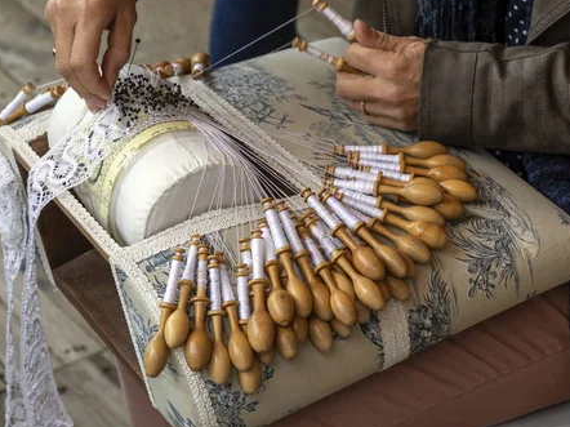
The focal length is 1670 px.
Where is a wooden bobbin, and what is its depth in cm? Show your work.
Pixel: (218, 345)
Edge pixels: (213, 256), (221, 385)
Apparent size = sqrt((221 - 213)^2 + (385 - 256)^2) = 129 px
Actual size ≈ 10.5 cm
Depth = focal length * actual size / apparent size = 1670 * 10.5 / 129 = 135.9 cm
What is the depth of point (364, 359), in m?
1.428
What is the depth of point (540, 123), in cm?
153.3
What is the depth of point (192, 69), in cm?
166.5
